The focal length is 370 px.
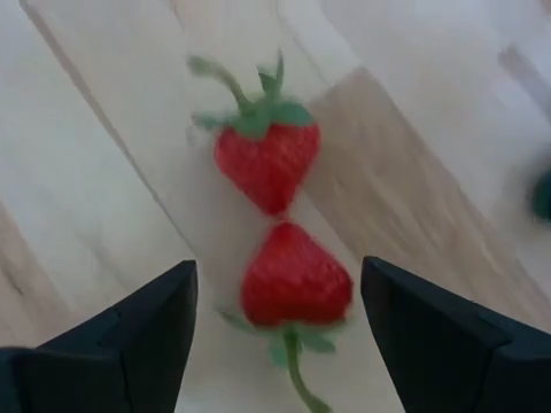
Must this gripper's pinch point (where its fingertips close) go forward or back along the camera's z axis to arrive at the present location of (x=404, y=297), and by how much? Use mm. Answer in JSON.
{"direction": "back", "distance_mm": 26}

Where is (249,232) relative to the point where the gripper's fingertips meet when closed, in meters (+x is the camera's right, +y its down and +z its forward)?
(-0.010, -0.011, 0.017)

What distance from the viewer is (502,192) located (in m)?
0.139

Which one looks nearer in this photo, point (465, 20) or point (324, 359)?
point (324, 359)

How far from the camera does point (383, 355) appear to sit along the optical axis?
0.095 meters

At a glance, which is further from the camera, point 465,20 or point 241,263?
point 465,20

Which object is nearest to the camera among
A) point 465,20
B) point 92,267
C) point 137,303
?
point 137,303

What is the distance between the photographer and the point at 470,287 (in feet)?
0.435

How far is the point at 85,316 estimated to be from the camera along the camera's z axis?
0.383 ft

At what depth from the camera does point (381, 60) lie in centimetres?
14.1

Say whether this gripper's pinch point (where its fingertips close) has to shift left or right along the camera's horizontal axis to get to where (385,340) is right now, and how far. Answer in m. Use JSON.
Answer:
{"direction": "right", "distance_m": 0.026}

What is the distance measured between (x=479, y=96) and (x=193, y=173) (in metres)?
0.108

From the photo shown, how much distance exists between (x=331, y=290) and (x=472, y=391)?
0.133 ft

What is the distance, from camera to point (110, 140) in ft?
0.413

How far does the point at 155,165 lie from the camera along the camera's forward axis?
12.6 cm

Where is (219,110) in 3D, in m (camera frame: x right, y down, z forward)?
(-0.020, -0.034, 0.132)

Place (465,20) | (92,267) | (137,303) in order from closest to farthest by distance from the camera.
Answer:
(137,303)
(92,267)
(465,20)

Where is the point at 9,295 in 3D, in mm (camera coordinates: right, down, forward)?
(-88, 30, 115)

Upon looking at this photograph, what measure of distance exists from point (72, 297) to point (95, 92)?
7.2 cm

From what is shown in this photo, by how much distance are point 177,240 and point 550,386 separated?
10.1 cm

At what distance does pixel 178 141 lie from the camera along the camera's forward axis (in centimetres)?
12.8

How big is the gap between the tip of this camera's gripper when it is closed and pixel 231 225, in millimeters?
27

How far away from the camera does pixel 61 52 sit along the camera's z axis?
0.128 metres

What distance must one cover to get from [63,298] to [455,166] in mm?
143

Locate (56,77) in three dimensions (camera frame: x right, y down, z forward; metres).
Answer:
(-0.079, -0.046, 0.127)

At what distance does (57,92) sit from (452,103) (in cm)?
14.3

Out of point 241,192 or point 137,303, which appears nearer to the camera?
point 137,303
